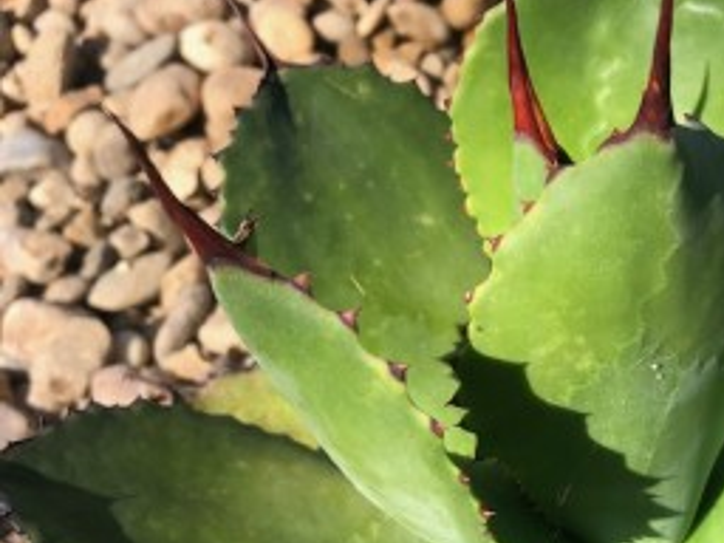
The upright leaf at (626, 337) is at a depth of 55.2 centimeters.
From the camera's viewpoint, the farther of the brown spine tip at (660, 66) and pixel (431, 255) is pixel (431, 255).
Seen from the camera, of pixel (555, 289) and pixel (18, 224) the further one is pixel (18, 224).
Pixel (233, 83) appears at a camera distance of 96.3 centimeters.
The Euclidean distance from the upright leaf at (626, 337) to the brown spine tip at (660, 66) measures 7.1 centimeters.
